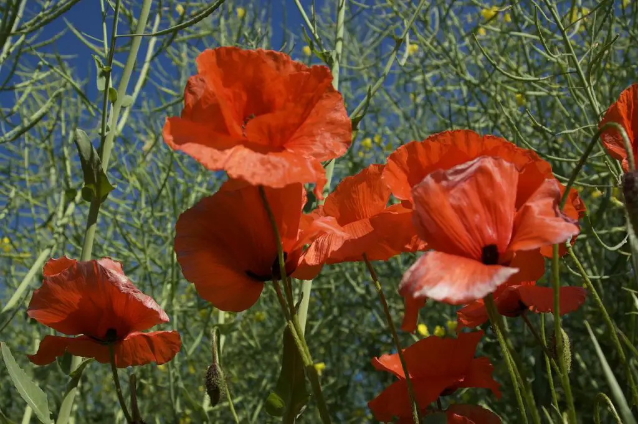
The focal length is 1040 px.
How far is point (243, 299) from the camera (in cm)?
45.8
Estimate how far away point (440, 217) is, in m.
0.39
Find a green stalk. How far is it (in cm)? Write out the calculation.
Pixel: (559, 335)
Edges: (553, 245), (571, 423)
Size in pixels = sqrt((571 - 553)^2 + (423 - 245)^2) = 179 px
Physical size ≈ 6.6 cm
Depth = focal length * physical size / size in pixels = 1040 * 6.6 / 179 = 38.3 cm
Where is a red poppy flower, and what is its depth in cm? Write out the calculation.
Pixel: (469, 150)
Edges: (390, 154), (576, 192)
Size in pixels = sqrt((576 - 390)^2 + (192 - 154)^2) = 190 px
Physical size ≈ 8.1 cm
Depth = focal length * physical size / size in pixels = 1040 * 8.1 / 190 = 44.3 cm
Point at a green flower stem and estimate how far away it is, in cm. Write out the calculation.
Pixel: (295, 320)
Edges: (259, 188), (324, 423)
Size in pixels = sqrt((324 - 259)^2 + (423 - 188)^2) = 244 px
Physical size ≈ 9.5 cm
Depth = focal length * physical size / size in pixels = 1040 * 9.5 / 244 = 40.5 cm
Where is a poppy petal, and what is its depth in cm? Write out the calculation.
Pixel: (94, 301)
Edges: (33, 295), (165, 313)
Size in pixels = sqrt((165 - 33)^2 + (313 - 295)^2) = 133 px
Physical size ≈ 6.3 cm
Depth = focal length * physical size / size in pixels = 1040 * 6.3 / 133 = 49.3 cm
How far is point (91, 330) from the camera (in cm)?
50.6
